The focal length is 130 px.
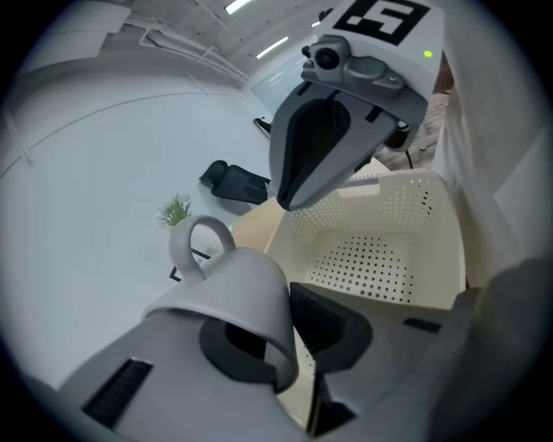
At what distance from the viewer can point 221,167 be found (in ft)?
3.710

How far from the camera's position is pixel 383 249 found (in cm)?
22.1

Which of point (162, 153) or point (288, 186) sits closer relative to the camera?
point (288, 186)

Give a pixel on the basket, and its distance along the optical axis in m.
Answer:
[381,259], 0.214 m

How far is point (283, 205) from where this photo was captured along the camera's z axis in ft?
0.332

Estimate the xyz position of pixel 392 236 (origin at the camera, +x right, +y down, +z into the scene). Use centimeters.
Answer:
(24.0, 3.6, 22.0)

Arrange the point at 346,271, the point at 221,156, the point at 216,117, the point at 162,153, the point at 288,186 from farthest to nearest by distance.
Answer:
the point at 216,117, the point at 221,156, the point at 162,153, the point at 346,271, the point at 288,186

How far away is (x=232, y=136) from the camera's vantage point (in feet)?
5.847

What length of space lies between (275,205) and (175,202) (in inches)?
17.34

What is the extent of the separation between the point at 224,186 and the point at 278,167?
1042 mm

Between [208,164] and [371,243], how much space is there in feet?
4.784

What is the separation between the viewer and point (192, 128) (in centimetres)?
115.0

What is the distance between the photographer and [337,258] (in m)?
0.278

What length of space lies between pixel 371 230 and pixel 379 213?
5.8 cm

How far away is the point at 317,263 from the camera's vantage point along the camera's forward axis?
11.91 inches

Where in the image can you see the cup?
[232,288]

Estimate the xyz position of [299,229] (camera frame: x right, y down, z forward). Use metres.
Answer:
(0.047, 0.021, 0.284)

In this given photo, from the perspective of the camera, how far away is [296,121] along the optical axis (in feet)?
0.309

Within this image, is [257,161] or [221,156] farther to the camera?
[257,161]
